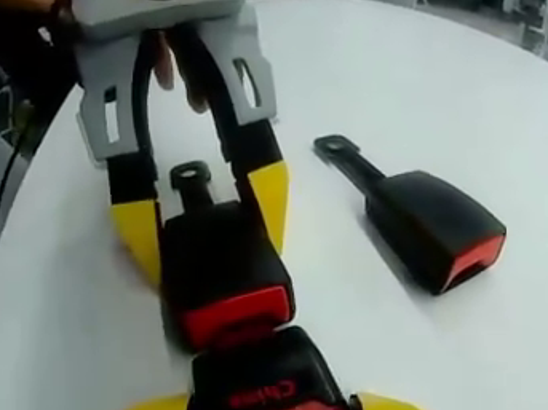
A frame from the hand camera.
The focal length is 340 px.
Q: Which of pixel <31, 350> and pixel <321, 85> is at the front, depth-wise?
A: pixel <31, 350>
Q: Which of pixel <428, 396> and pixel <483, 42> is at the front, depth-wise?
A: pixel <428, 396>
Q: Which of pixel <526, 240> and pixel <45, 163> is at the front, depth-wise?
A: pixel <526, 240>
Q: If I'm looking through this camera, how far away is pixel <528, 356>? Answer in centimeters.
A: 11.9
Q: How far is pixel <526, 240> located from pixel <483, 42>? Answer in centimeters.
A: 83.9
Q: Now find how far pixel <45, 163> is from pixel <31, 350>. Answer in centimeters.
A: 23.3
